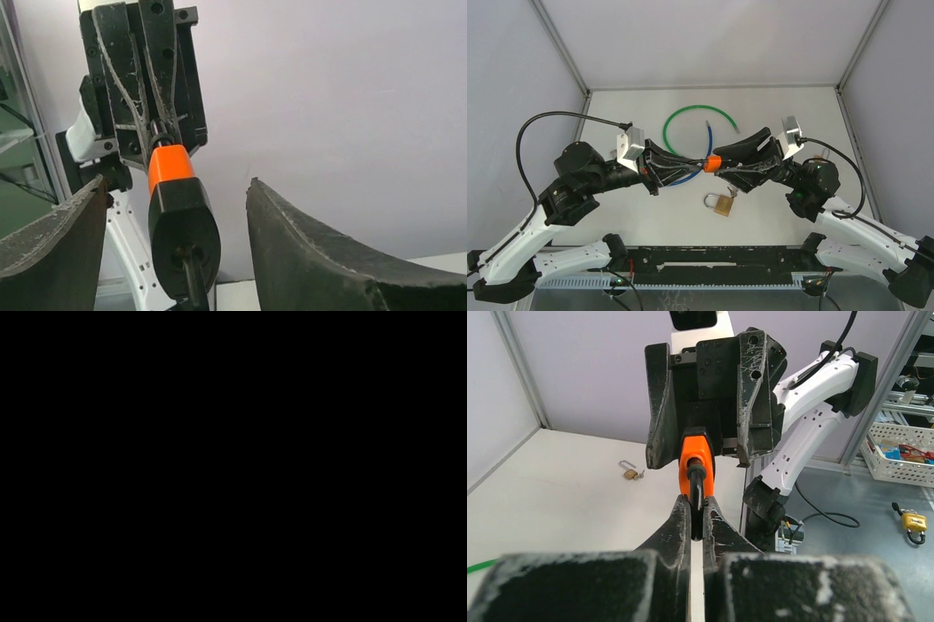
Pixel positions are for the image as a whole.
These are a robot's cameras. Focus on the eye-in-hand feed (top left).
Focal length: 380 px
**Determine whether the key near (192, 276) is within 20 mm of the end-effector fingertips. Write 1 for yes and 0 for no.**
0

